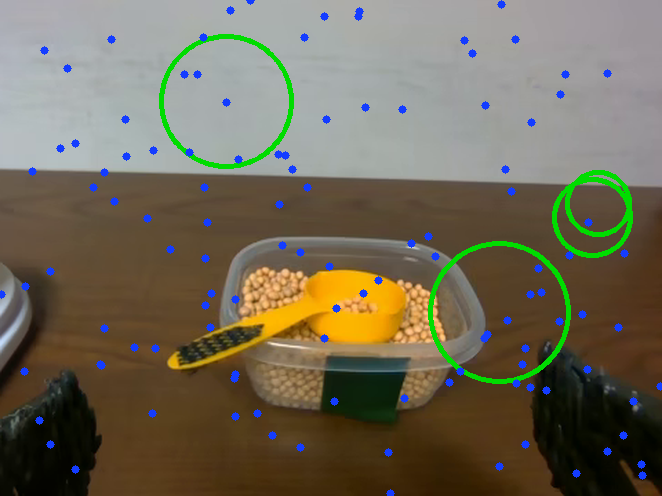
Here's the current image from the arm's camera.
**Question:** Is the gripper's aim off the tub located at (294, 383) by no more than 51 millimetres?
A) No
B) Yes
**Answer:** A

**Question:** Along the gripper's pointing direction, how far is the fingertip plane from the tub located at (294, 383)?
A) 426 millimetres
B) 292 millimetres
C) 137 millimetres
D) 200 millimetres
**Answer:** C

